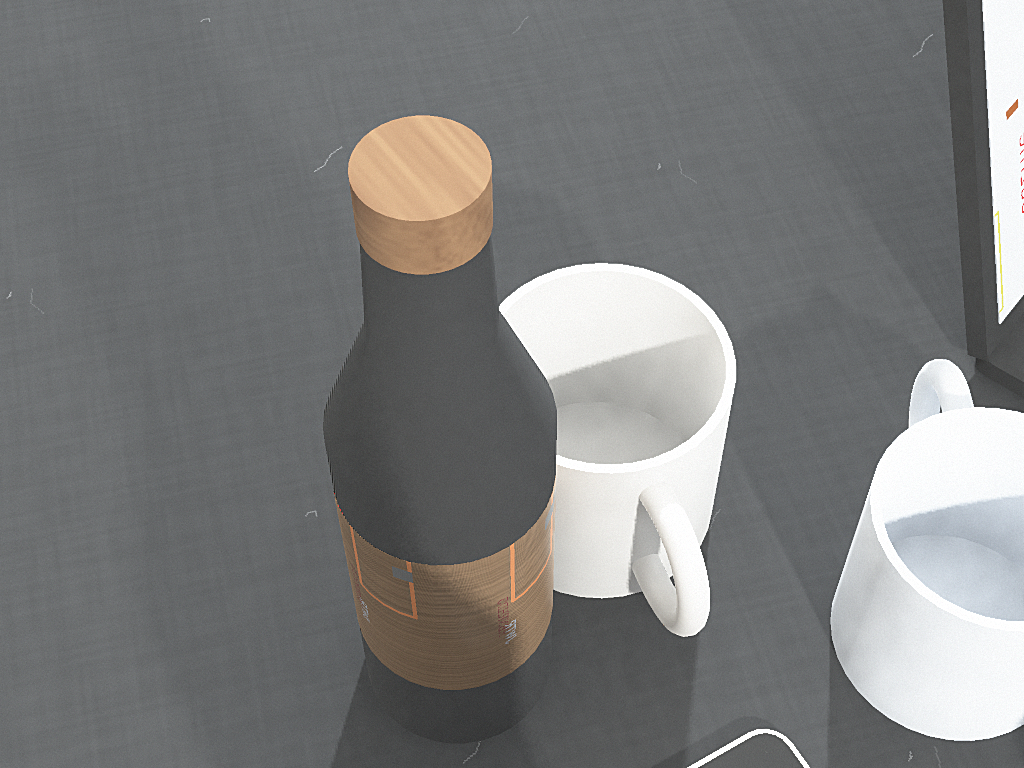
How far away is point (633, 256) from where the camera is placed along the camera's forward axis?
61.8 centimetres

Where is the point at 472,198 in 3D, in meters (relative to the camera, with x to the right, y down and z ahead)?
(-0.008, -0.038, 0.326)

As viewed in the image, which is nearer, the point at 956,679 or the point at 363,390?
the point at 363,390

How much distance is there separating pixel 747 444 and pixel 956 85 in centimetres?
14.5

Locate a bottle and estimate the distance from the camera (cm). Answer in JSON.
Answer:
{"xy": [442, 446], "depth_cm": 37.7}

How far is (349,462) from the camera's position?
39.2 centimetres

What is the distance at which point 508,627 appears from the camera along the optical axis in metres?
0.448

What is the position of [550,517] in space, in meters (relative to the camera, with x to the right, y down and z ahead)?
(0.010, 0.036, 0.429)

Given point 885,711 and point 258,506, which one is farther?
point 258,506

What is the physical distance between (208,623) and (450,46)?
0.939 ft

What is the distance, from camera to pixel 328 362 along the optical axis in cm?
58.9

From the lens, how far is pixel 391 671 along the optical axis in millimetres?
474

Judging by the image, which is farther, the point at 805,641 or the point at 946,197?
the point at 946,197

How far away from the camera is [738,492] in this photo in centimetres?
55.5

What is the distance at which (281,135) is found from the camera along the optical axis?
0.657 m

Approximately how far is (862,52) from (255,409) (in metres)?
0.306

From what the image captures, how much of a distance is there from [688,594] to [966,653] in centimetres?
8.1

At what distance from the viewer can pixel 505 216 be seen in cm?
63.0
